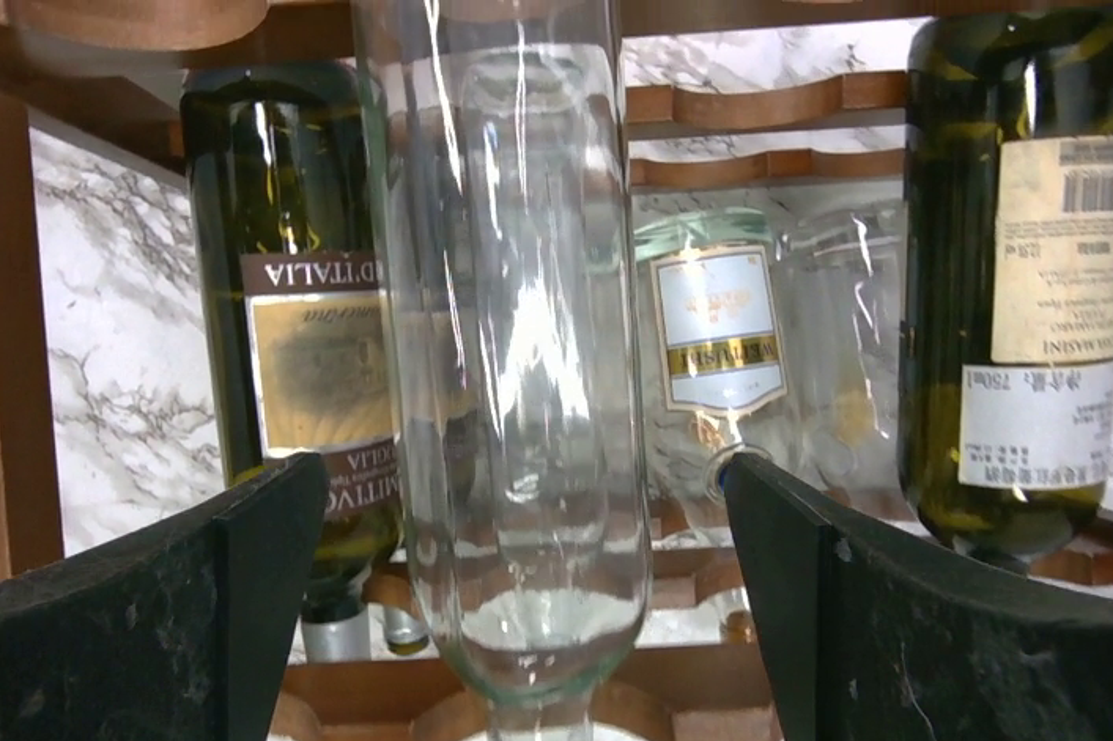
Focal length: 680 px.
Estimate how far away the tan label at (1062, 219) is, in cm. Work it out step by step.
Actual span ≈ 7.8 cm
Endpoints: (1054, 364), (1067, 139)
Span in pixels = √((1067 - 1054)² + (364 - 139)²) = 225 px
Distance from the camera = focal length × actual span / span in pixels = 680 × 7.8 / 225 = 23.6 cm
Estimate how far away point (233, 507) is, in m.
0.108
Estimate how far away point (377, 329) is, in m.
0.266
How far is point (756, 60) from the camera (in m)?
0.427
